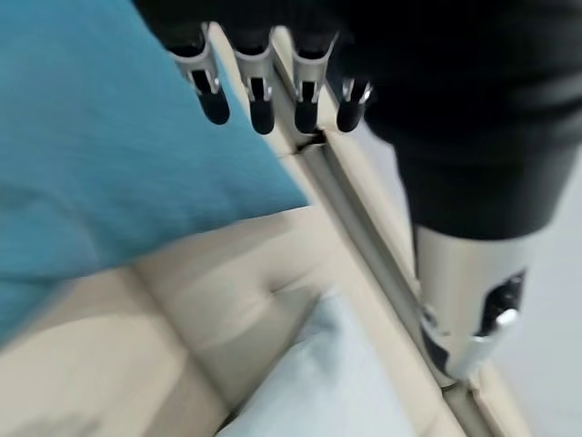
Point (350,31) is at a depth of 6 cm.
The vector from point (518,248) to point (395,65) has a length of 8 cm.
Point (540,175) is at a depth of 9 cm.
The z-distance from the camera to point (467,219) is 10 cm.
